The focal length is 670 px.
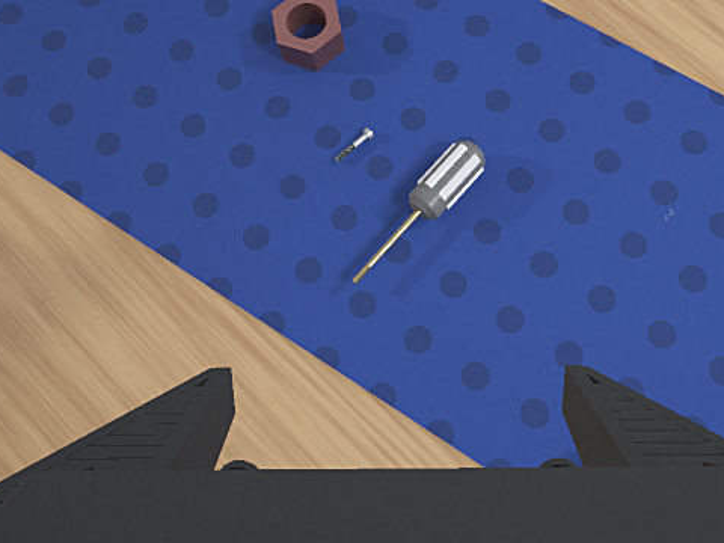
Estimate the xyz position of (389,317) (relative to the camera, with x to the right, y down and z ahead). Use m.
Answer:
(0.013, 0.021, 0.312)

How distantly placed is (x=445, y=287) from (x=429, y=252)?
19 mm

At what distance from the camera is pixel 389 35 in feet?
1.141

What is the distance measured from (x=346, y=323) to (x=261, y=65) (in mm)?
142

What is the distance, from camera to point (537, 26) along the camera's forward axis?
0.342m

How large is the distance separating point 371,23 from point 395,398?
0.193 metres

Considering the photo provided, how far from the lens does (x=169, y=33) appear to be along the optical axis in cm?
35.9

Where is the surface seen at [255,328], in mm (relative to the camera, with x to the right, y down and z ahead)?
(-50, 27, 319)

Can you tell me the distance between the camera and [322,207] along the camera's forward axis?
1.077 feet

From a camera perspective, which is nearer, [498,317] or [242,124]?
[498,317]

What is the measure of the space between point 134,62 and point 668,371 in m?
0.304

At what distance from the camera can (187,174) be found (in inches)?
13.34

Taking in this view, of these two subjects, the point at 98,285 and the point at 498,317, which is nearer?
the point at 498,317

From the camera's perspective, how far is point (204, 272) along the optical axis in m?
0.326

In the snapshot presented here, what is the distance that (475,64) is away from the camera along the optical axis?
340 mm

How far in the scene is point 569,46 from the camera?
1.108 feet
